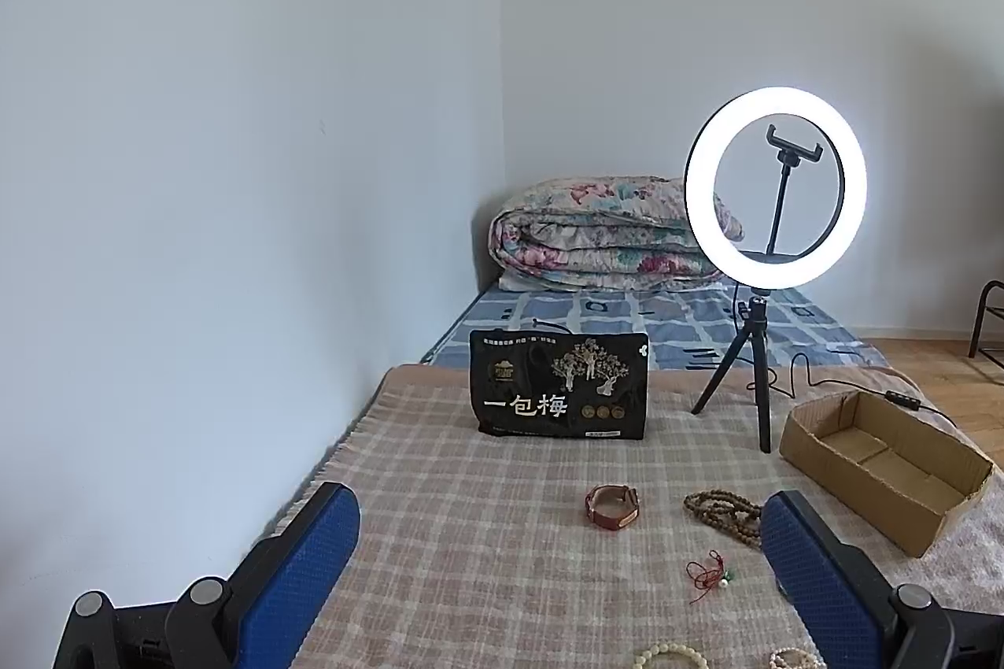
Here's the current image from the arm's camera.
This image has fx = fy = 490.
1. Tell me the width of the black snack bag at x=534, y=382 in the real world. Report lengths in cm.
roughly 14cm
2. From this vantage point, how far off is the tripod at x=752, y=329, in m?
roughly 0.62m
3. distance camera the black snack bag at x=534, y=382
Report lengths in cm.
roughly 64cm
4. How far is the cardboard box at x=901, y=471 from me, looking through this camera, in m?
roughly 0.50m
